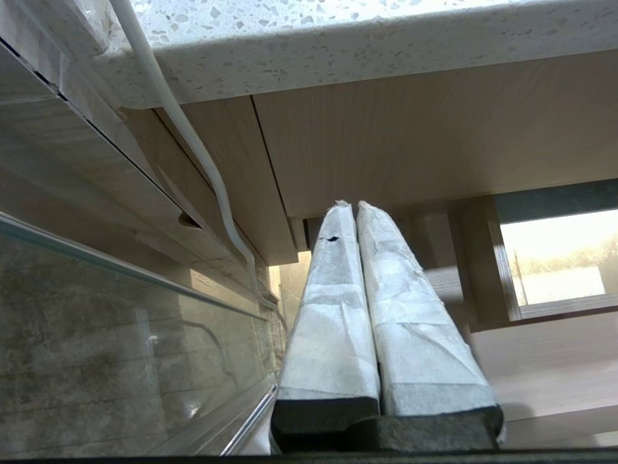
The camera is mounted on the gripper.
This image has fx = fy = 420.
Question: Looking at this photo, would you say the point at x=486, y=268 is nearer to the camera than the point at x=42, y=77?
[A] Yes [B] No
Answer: [B]

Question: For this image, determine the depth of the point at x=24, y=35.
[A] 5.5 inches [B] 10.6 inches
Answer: [A]

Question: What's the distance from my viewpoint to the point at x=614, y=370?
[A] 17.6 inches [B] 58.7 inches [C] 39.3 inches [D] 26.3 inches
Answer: [D]

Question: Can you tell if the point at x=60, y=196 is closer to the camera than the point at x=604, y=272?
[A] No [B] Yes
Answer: [B]

